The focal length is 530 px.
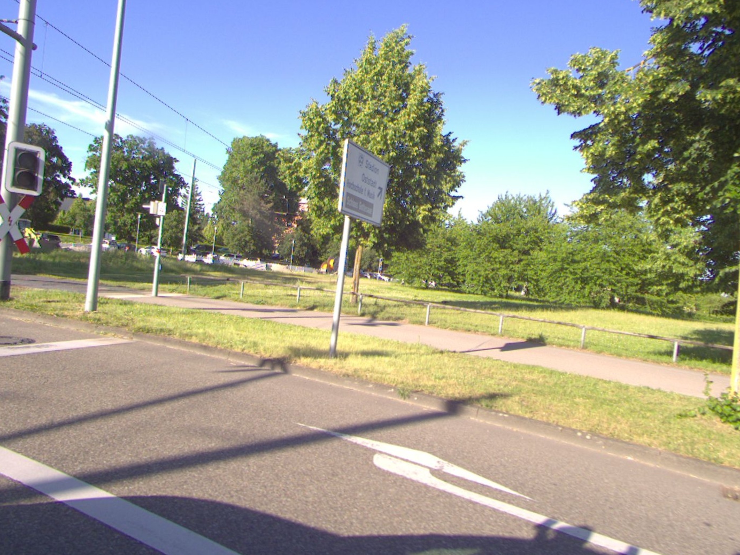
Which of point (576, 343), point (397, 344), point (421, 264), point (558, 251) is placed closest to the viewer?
point (397, 344)

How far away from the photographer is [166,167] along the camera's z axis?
7739 centimetres

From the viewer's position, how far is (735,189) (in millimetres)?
7255

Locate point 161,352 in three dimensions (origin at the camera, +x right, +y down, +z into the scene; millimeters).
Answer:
(-3180, 1104, 8153)

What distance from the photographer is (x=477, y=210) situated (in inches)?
1924

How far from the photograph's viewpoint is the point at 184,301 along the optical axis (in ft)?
54.9

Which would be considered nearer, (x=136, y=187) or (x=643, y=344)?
(x=643, y=344)

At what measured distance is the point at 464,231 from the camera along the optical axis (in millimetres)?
53120

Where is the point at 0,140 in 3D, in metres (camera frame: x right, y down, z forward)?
(-24.97, -8.89, 36.64)

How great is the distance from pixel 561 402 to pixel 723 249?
27.0 feet

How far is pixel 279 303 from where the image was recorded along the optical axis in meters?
18.3

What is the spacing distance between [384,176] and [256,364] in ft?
13.0

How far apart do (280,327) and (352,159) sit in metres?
4.62

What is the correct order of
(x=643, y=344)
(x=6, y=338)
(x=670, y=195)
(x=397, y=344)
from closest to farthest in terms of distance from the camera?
(x=6, y=338), (x=670, y=195), (x=397, y=344), (x=643, y=344)

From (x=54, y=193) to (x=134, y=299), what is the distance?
7676 centimetres

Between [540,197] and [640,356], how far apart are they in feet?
115

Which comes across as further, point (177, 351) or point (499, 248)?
point (499, 248)

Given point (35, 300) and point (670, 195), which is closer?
point (670, 195)

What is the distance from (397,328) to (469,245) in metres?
38.6

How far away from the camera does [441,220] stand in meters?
19.0

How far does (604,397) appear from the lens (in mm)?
8254

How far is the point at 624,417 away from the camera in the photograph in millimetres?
7014

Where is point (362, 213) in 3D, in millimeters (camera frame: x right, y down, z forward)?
(-111, -1055, 9033)
